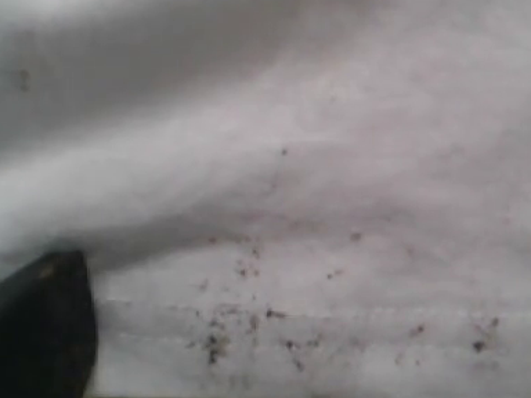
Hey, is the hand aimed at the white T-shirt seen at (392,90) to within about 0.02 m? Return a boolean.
false
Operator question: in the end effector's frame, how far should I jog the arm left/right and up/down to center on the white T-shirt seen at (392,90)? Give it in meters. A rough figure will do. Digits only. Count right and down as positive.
0.01, -0.04
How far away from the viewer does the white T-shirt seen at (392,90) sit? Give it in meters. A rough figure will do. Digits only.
0.11
